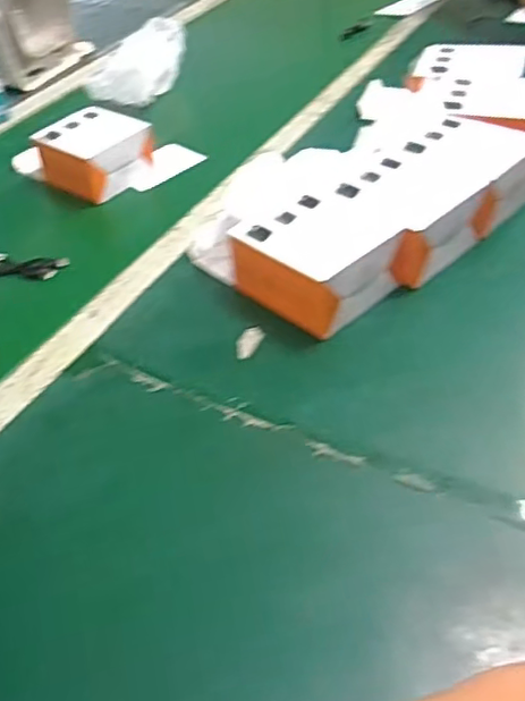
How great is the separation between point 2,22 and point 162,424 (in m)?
0.81

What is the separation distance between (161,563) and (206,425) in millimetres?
102

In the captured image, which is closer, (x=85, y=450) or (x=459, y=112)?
(x=85, y=450)

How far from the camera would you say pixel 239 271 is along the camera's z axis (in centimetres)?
59.9

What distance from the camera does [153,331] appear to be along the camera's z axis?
584mm

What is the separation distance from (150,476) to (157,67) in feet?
2.36

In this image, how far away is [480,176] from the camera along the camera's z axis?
0.62 m

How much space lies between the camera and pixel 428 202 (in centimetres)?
58.8

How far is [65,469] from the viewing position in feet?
1.56

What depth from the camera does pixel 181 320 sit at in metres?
0.60

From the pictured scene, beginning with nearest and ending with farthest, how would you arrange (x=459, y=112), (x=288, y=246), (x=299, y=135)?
(x=288, y=246) → (x=459, y=112) → (x=299, y=135)

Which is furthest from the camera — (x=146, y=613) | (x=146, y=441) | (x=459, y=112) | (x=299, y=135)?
(x=299, y=135)

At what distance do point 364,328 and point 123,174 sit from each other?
367mm

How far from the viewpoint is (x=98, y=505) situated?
463 millimetres

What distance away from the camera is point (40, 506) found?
18.08 inches

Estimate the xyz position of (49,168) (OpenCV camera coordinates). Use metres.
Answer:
(-0.264, -0.225, 0.783)

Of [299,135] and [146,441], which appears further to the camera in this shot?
[299,135]

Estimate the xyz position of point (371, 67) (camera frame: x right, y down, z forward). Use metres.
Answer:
(0.160, -0.417, 0.974)

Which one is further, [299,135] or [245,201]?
[299,135]

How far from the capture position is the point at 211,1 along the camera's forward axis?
4.495ft

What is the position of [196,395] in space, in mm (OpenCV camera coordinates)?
(-52, 35, 521)

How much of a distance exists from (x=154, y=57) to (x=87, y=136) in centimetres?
28.9

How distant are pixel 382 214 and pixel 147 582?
35.0cm
